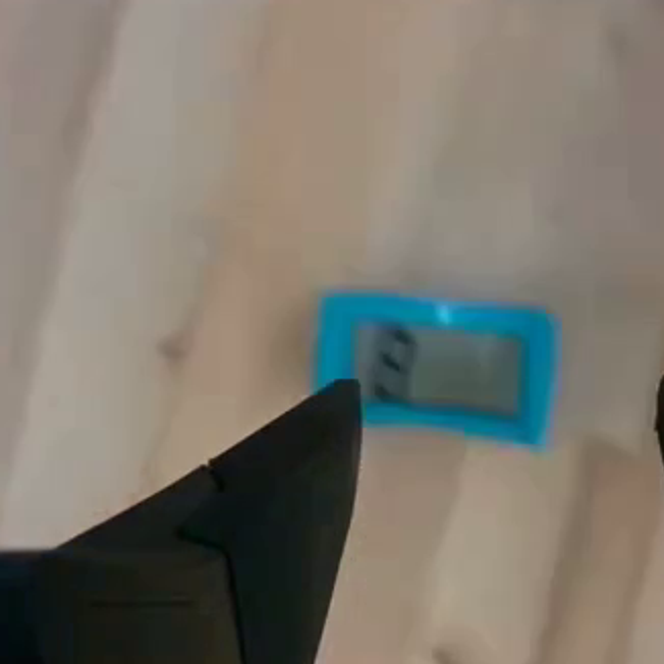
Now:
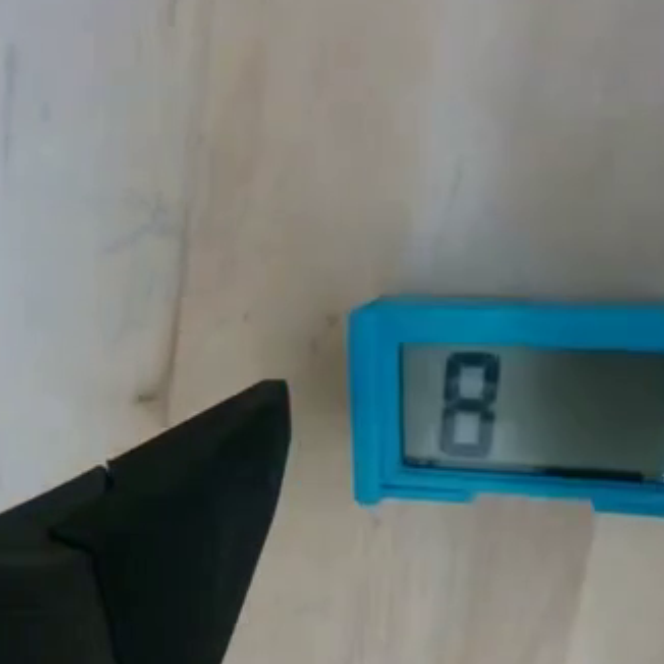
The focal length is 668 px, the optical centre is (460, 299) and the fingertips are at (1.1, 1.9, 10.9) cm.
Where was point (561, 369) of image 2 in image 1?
[450, 343]
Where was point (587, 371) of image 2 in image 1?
[467, 344]
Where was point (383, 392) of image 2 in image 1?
[341, 353]
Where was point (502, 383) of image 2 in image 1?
[414, 350]
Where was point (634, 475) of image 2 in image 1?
[491, 412]
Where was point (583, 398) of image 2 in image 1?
[463, 361]
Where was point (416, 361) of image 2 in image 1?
[362, 334]
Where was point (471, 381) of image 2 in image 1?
[396, 348]
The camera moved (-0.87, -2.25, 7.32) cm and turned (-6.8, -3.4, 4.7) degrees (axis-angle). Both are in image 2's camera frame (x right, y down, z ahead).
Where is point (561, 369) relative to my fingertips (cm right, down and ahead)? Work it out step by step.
Match in image 1: (450, 343)
Lens distortion: small
Without the rotation = (450, 343) rotated by (6.8, 3.4, -4.7) degrees = (490, 263)
Parallax in y = 263 − 369 = -106 px
Pixels from centre = 263 − 299 = -36 px
Depth = (focal length × move down − pixels from centre × move ahead) ÷ parallax = (668 × (-2.25) − (-36) × 7.32) ÷ (-106) = (-1503 − (-263.52)) ÷ (-106) = -1239.48 ÷ (-106) = 11.7 cm
Right of the camera = (x − centre x) × depth ÷ focal length = (561 − 460) × 11.7 ÷ 668 = 1.8 cm
Down from the camera = (y − centre y) × depth ÷ focal length = (369 − 299) × 11.7 ÷ 668 = 1.2 cm
Offset = (right, down, depth) − fingertips = (1.8, 1.2, 11.7) − (1.1, 1.9, 10.9) = (0.7, -0.7, 0.8) cm
Between the fingers? maybe
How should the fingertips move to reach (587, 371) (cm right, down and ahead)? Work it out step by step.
Match in image 1: (467, 344)
Lens distortion: small
Without the rotation = (467, 344) rotated by (6.8, 3.4, -4.7) degrees = (507, 262)
Parallax in y = 262 − 371 = -109 px
Pixels from centre = 262 − 299 = -37 px
Depth = (focal length × move down − pixels from centre × move ahead) ÷ parallax = (668 × (-2.25) − (-37) × 7.32) ÷ (-109) = (-1503 − (-270.84)) ÷ (-109) = -1232.16 ÷ (-109) = 11.3 cm
Right of the camera = (x − centre x) × depth ÷ focal length = (587 − 460) × 11.3 ÷ 668 = 2.1 cm
Down from the camera = (y − centre y) × depth ÷ focal length = (371 − 299) × 11.3 ÷ 668 = 1.2 cm
Offset = (right, down, depth) − fingertips = (2.1, 1.2, 11.3) − (1.1, 1.9, 10.9) = (1.0, -0.7, 0.4) cm
Between the fingers? maybe
